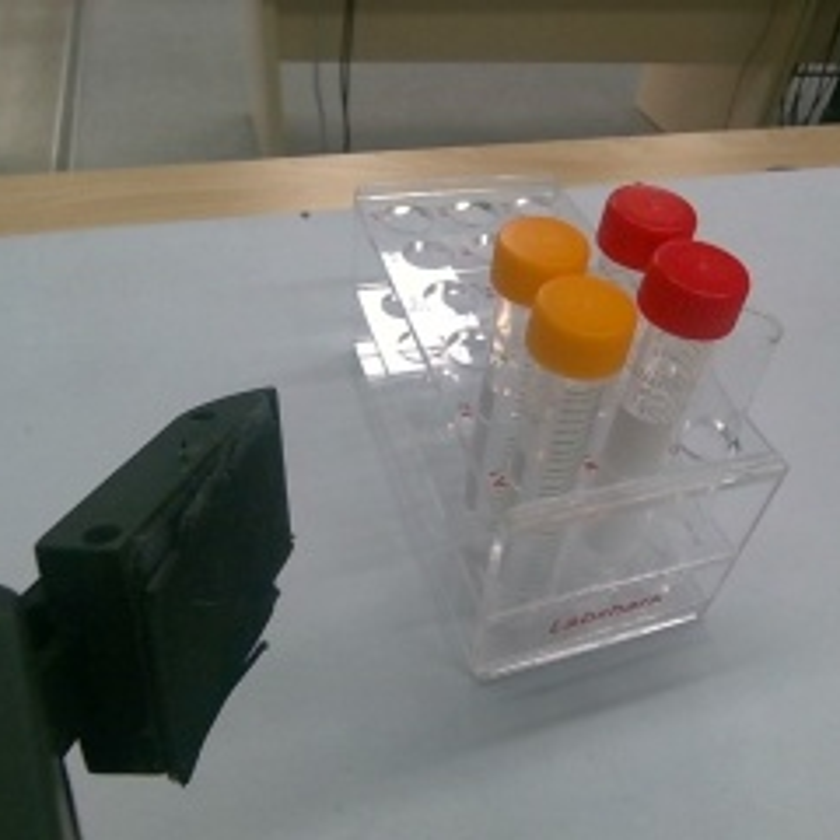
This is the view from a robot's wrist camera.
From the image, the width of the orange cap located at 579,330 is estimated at 1.9 centimeters.
